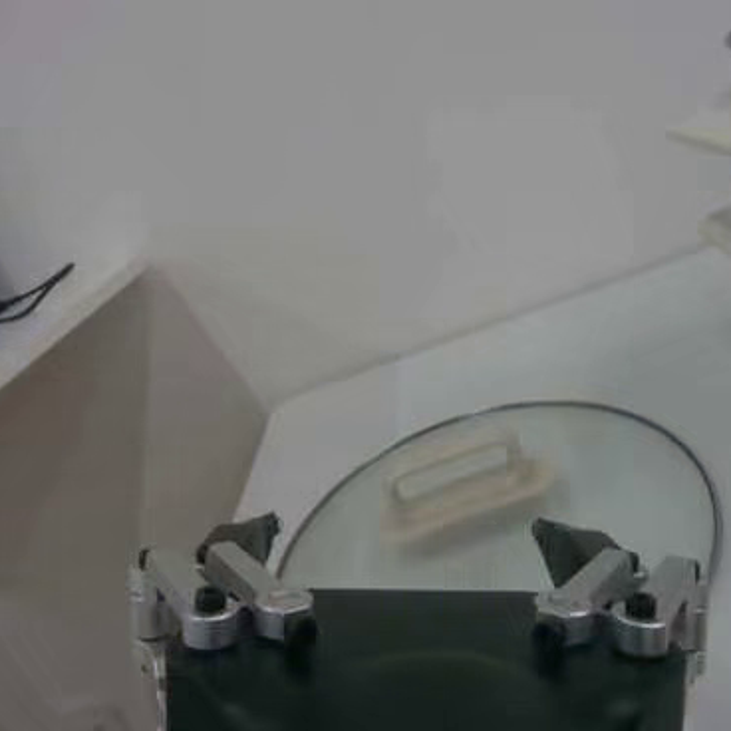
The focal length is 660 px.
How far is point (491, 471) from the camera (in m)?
0.39
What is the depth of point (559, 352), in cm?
57.2
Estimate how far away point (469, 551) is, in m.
0.39
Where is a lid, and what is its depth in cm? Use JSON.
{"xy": [422, 523], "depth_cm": 38.6}
